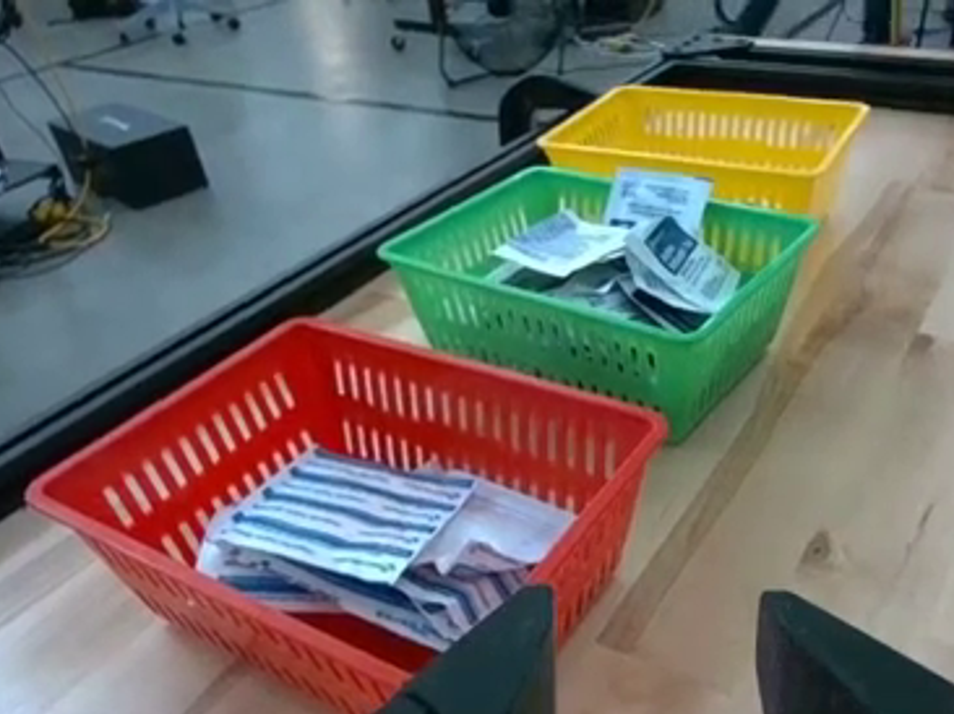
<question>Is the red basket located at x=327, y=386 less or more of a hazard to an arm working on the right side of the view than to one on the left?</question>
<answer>less</answer>
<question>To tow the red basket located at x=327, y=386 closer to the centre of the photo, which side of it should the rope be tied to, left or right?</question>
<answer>right</answer>
